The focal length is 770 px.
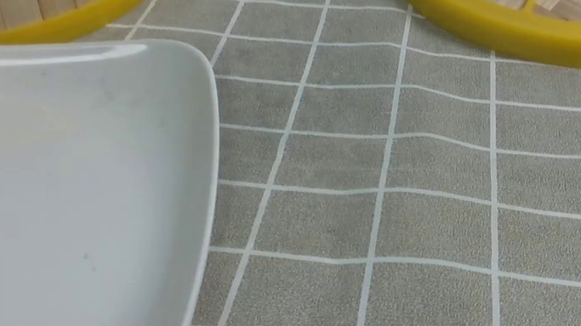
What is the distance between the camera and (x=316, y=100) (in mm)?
388

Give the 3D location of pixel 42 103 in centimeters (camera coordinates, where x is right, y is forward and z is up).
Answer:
(-11.3, 37.7, 2.6)

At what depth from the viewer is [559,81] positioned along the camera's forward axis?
39.5 centimetres

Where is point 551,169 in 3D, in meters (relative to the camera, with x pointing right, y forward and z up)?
(0.118, 0.338, -0.002)

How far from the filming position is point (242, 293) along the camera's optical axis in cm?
28.9

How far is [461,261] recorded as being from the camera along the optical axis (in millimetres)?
295

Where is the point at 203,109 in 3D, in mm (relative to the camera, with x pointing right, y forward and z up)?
(-37, 346, 23)

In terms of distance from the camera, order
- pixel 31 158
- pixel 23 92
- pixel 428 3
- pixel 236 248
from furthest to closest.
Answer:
1. pixel 428 3
2. pixel 23 92
3. pixel 31 158
4. pixel 236 248

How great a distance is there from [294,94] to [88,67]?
9.7 cm

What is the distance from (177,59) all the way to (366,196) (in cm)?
11.2

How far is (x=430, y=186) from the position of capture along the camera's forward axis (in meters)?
0.33

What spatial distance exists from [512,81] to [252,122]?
0.14 metres

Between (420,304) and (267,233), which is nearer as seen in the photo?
(420,304)

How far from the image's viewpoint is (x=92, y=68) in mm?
382

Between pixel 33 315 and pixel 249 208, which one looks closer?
pixel 33 315

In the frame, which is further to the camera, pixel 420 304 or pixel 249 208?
pixel 249 208

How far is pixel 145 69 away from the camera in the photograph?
1.235 feet

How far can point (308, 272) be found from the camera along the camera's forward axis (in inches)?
11.64

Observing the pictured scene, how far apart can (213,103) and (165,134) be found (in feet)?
0.09

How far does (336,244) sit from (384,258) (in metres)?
0.02

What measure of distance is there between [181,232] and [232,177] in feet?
0.16

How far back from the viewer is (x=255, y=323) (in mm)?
277

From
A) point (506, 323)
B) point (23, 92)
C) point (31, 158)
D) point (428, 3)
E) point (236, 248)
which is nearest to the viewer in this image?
point (506, 323)
